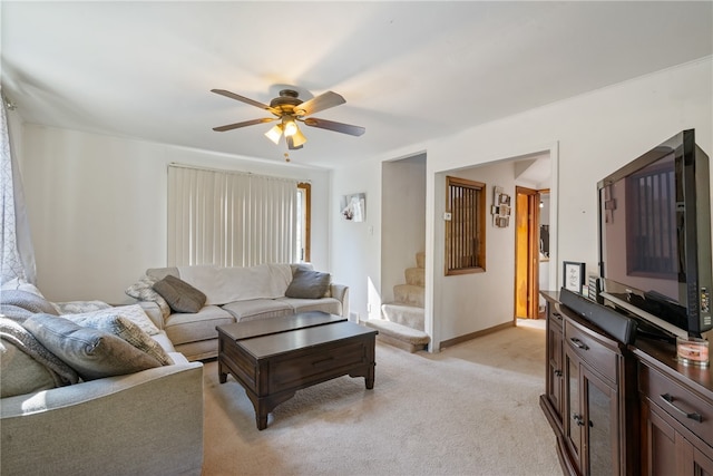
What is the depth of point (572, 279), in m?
2.242
